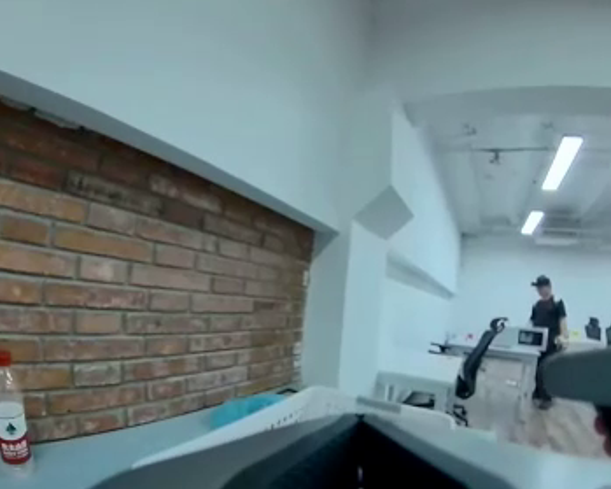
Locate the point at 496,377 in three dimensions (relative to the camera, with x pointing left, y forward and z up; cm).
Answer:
(-328.5, 345.1, -227.2)

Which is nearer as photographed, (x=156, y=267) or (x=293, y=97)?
(x=156, y=267)

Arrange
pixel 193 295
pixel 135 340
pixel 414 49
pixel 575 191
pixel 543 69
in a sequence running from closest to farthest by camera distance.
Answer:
pixel 135 340 → pixel 193 295 → pixel 543 69 → pixel 414 49 → pixel 575 191

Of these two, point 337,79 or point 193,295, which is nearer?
point 193,295

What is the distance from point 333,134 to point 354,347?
94.7 centimetres

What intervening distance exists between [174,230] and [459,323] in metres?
5.111

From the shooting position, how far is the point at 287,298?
1.057 metres

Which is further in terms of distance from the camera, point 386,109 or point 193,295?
point 386,109

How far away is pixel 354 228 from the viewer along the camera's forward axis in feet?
3.744

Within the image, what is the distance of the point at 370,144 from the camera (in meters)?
1.144

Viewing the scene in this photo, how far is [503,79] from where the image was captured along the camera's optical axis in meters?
0.938

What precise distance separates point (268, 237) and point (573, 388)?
96.0 cm

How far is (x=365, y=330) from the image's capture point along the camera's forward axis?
119.3 centimetres

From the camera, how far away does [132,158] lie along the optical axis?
2.021 feet

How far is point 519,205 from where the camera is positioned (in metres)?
3.804

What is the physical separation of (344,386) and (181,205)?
92.4 centimetres

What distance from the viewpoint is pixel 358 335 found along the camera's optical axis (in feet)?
3.732

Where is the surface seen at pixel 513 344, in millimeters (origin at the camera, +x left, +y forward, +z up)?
(-2302, 2225, -1068)

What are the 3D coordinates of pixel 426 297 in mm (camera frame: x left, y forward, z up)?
(-1473, 2953, -625)

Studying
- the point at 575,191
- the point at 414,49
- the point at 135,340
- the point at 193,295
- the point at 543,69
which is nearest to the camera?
the point at 135,340

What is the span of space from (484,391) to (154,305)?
13.330 feet

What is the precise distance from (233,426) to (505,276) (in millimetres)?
5425

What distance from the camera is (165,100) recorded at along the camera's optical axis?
549 mm
